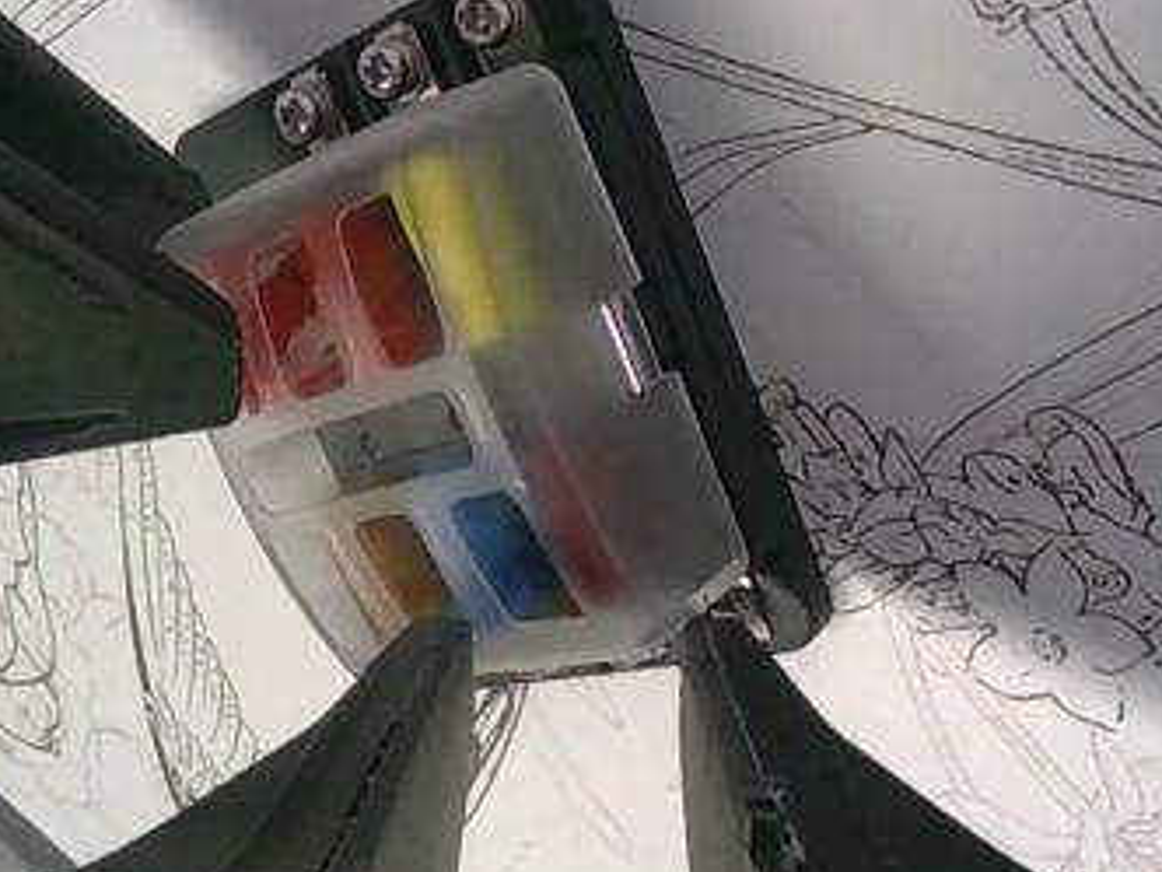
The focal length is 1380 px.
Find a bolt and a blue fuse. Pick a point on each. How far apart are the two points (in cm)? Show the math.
Bolt: pixel (491, 1), depth ~ 14.5 cm
Blue fuse: pixel (491, 523), depth ~ 14.2 cm
Gap in the image plane ~ 5.5 cm
Depth gap = 14.5 - 14.2 = 0.3 cm
Distance = sqrt(gap in the image plane**2 + depth gap**2) = sqrt(5.5**2 + 0.3**2) = 5.5 cm
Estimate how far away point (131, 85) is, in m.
0.193
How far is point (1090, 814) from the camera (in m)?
0.155
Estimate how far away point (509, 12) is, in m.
0.145
